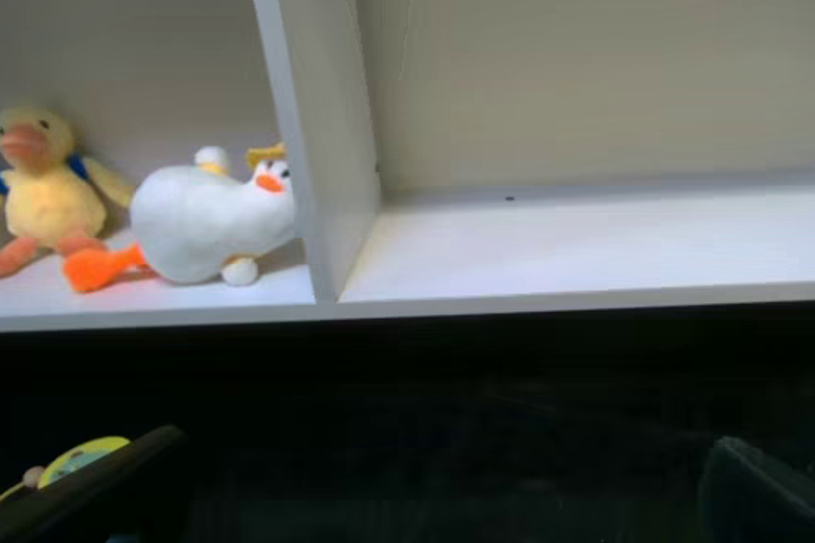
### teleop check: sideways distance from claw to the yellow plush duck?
Left: 12.0 in

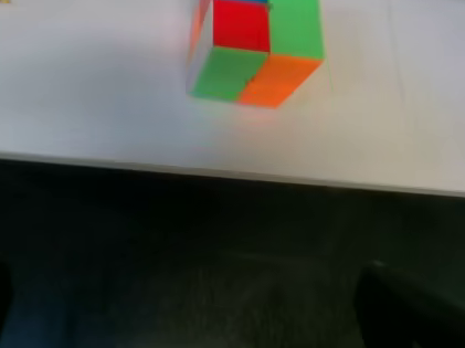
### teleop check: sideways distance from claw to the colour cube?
Right: 1.1 in

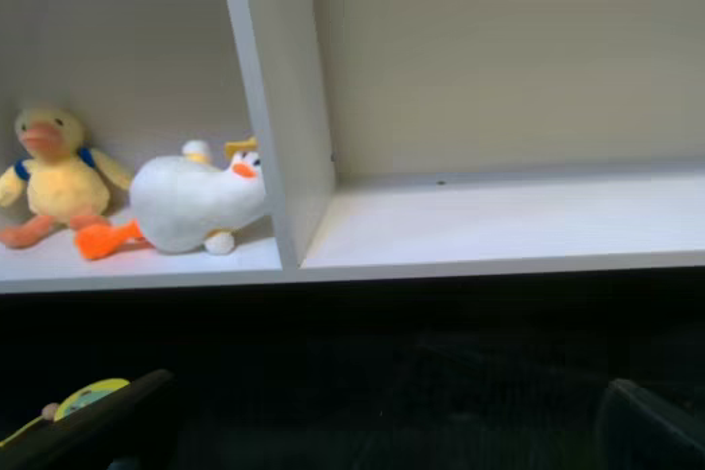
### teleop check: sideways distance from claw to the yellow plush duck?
Left: 12.0 in

